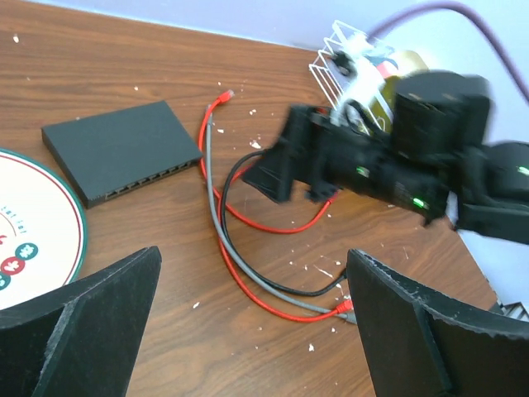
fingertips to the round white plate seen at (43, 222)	273 millimeters
